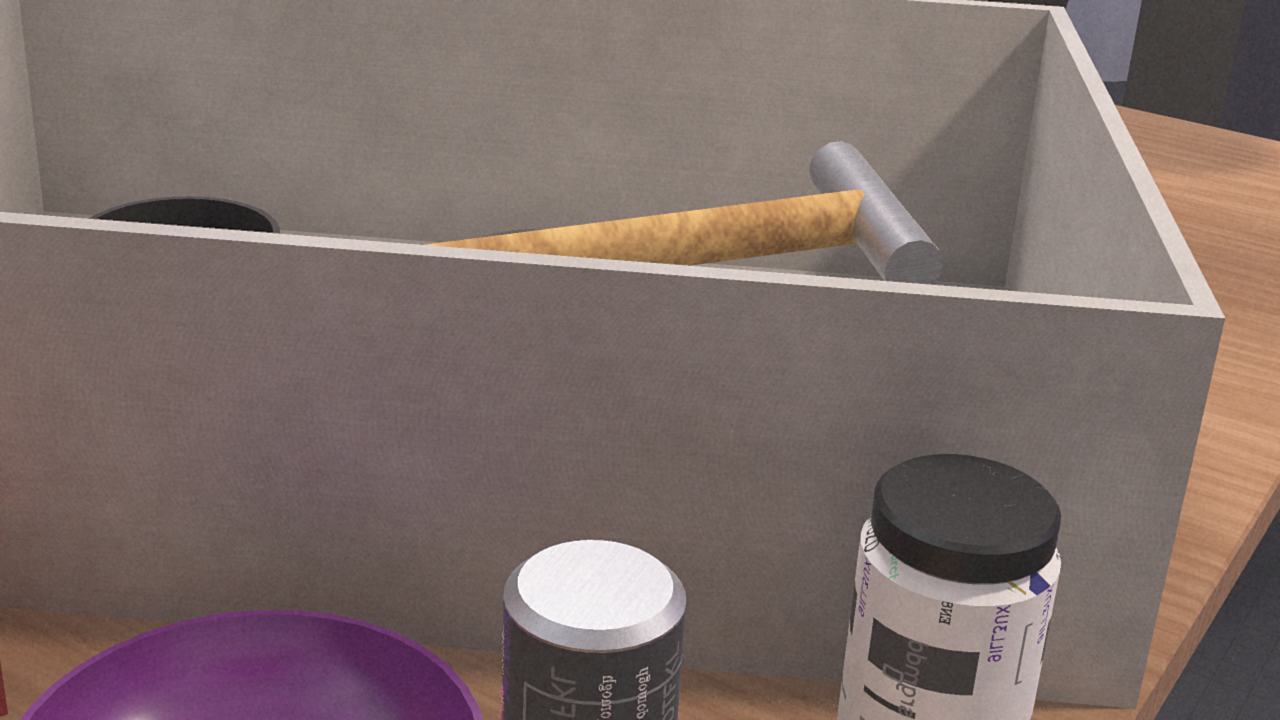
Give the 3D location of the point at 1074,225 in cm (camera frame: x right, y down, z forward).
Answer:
(20.9, -6.5, 82.6)

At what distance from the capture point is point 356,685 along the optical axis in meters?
0.629

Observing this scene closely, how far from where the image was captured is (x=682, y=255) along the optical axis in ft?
2.521

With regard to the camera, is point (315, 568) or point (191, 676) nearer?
point (191, 676)

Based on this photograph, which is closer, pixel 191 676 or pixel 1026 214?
pixel 191 676

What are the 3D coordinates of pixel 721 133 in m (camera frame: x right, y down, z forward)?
(0.047, -0.131, 0.990)

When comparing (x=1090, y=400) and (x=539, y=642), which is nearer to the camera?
(x=539, y=642)

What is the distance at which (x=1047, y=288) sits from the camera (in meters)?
0.883

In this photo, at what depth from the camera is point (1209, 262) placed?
1075mm

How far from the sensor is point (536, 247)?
0.755 meters

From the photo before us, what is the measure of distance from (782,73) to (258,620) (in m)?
0.479

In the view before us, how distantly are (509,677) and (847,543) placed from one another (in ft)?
0.631

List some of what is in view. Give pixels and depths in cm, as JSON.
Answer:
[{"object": "jar", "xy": [951, 593], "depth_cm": 55.5}]

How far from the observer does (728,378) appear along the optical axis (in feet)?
2.038

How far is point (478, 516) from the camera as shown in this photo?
65.6cm

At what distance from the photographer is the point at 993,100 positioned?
3.178 ft

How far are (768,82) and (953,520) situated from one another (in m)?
0.464

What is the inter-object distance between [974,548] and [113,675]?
30.4cm
